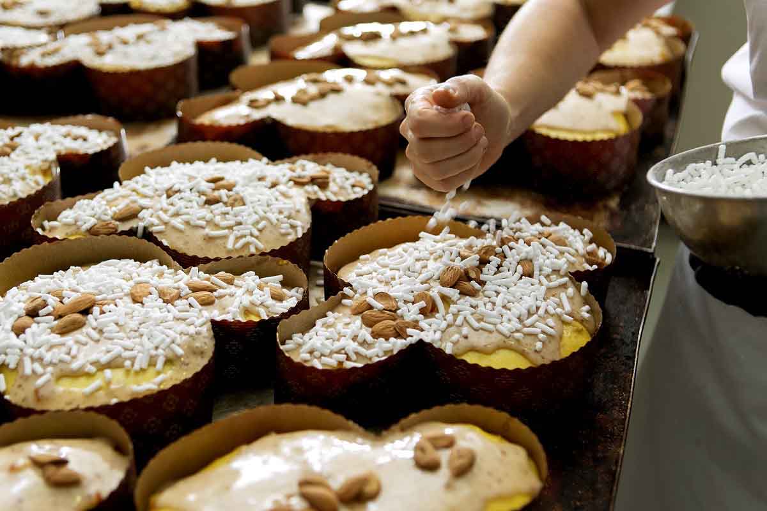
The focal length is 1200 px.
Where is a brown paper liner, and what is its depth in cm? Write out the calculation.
Location: (206, 154)
Edges: (150, 151), (308, 266)
Span in the image = sqrt((308 - 150)^2 + (266 - 151)^2) = 195 px
True span: about 17.5 cm
Distance from the camera = focal length * true span / span in the image = 1200 * 17.5 / 195 = 107.7 cm
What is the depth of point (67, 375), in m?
0.793
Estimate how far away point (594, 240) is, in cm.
97.9
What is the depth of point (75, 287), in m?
0.855
